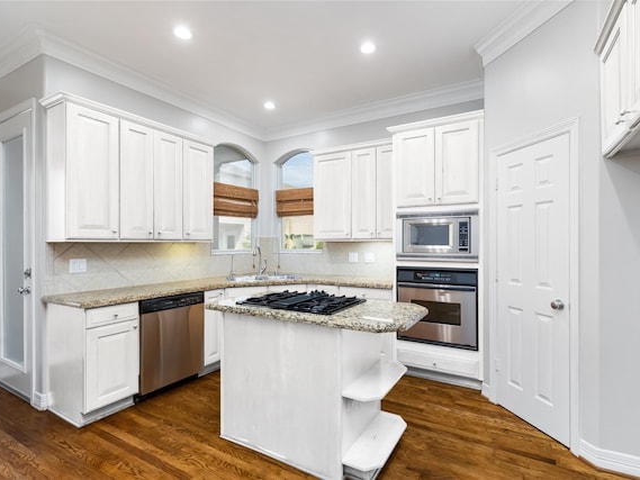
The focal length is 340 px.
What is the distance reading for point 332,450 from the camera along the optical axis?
1893 millimetres

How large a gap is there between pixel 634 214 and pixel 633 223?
0.17ft

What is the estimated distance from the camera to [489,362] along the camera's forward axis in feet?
9.52

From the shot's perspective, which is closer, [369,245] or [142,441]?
[142,441]

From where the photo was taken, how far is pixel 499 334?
2.76m

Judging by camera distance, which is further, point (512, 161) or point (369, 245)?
point (369, 245)

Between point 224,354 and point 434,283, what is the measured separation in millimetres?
2019

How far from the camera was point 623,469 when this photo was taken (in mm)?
1911

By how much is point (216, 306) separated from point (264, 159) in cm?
338

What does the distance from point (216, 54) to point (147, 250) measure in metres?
2.07

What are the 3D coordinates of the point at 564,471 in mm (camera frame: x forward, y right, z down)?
(1952, 1460, 1384)

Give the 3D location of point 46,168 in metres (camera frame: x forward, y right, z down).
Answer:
(2.84, -2.22, -0.59)

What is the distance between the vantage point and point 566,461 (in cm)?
204

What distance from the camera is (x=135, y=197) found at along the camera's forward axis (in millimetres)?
3154

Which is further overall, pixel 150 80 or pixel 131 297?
pixel 150 80

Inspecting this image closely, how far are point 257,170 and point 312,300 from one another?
332 centimetres

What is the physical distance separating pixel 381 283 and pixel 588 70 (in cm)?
240

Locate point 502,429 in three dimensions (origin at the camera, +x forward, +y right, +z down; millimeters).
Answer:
(2420, 1342, 1397)

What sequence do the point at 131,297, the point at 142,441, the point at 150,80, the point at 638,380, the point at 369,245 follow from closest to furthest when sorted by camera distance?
the point at 638,380 < the point at 142,441 < the point at 131,297 < the point at 150,80 < the point at 369,245

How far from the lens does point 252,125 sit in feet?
16.0

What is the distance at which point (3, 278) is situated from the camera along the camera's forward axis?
3271mm

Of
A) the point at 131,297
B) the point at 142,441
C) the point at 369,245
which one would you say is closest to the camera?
the point at 142,441

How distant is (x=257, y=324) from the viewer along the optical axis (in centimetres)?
219
